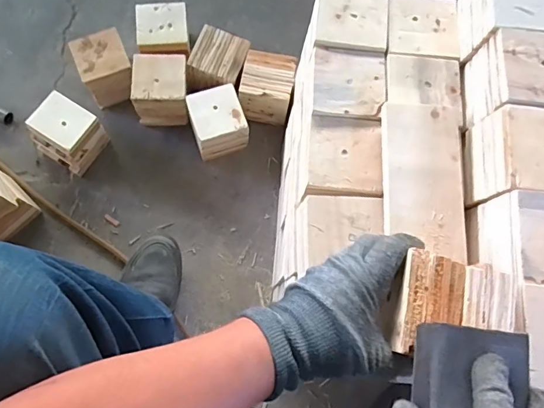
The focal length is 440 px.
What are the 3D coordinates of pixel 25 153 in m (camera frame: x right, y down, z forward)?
(-0.475, -0.097, 0.823)

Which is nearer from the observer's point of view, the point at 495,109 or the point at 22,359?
the point at 22,359

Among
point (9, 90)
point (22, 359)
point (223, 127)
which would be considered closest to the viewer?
point (22, 359)

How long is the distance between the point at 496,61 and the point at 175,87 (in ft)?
1.635

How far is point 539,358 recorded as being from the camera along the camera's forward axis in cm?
39.4

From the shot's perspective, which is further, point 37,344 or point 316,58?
point 316,58

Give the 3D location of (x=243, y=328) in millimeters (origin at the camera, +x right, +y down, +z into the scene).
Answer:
(-23, 98, 344)

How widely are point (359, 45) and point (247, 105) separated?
0.939 ft

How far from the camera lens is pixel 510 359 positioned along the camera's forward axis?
1.103ft

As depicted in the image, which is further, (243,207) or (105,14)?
(105,14)

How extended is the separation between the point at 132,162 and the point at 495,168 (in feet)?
2.009

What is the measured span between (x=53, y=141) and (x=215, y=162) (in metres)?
0.287

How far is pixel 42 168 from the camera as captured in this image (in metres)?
0.808

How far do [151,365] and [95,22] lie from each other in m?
0.857

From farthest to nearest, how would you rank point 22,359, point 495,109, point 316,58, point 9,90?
point 9,90 > point 316,58 > point 495,109 > point 22,359

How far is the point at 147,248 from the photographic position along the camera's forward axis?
724 millimetres

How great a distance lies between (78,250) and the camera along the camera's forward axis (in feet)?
2.524

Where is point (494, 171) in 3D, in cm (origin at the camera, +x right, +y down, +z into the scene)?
(23.5, -3.4, 47.7)

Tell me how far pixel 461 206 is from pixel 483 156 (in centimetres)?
6.2

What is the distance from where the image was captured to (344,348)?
0.357 m

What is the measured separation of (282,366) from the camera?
33.6cm

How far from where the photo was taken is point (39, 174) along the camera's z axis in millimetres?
809

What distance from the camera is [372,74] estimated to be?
1.812ft
